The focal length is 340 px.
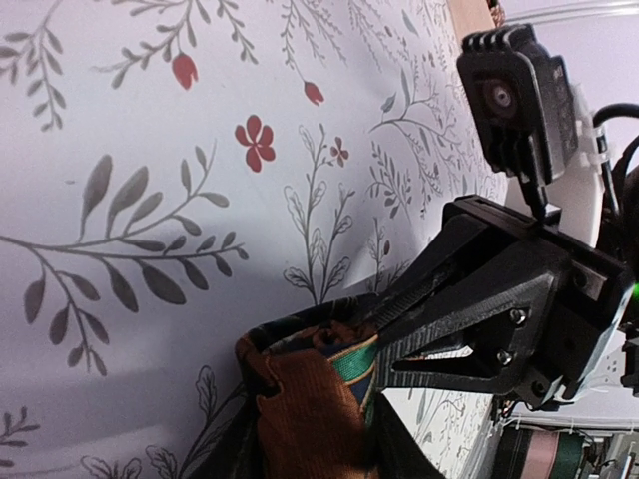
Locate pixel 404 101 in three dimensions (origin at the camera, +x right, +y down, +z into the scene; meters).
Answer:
(0.055, -0.084, 0.198)

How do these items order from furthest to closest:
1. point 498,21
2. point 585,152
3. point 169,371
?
point 498,21 > point 585,152 > point 169,371

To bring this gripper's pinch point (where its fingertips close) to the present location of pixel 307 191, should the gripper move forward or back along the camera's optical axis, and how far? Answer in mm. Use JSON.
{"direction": "forward", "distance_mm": 25}

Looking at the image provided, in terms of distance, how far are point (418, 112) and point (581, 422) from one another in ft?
3.117

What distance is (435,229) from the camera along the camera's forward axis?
228mm

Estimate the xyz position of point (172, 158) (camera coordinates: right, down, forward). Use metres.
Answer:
(-0.036, -0.019, 0.078)

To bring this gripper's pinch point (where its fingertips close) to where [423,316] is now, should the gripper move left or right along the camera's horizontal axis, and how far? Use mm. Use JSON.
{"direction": "right", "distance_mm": 35}

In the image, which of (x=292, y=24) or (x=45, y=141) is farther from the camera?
(x=292, y=24)

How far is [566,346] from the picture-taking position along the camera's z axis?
4.14 inches

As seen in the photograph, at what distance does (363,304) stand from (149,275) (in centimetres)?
8.2

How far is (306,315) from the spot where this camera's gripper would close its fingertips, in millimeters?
29

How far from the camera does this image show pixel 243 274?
0.311 ft

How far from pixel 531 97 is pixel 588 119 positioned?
28 mm

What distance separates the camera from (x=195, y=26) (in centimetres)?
8.2

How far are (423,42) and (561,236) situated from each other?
0.213 metres

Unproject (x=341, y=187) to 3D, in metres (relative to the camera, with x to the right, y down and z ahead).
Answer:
(0.010, -0.019, 0.136)

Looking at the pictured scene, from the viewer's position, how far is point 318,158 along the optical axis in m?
0.125

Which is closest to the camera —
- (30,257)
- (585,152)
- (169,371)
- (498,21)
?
(30,257)

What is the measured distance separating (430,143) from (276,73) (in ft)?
0.514

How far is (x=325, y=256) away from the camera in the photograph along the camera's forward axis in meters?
0.126

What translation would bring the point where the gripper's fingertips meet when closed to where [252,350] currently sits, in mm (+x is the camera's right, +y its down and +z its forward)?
(-16, -23, -13)

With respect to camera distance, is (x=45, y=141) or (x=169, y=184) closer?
(x=45, y=141)

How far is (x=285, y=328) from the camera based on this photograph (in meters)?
0.097

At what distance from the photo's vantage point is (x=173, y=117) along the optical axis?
78 mm

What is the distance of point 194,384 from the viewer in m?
0.079

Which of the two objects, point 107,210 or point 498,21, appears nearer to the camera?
point 107,210

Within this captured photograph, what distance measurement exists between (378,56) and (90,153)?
0.163m
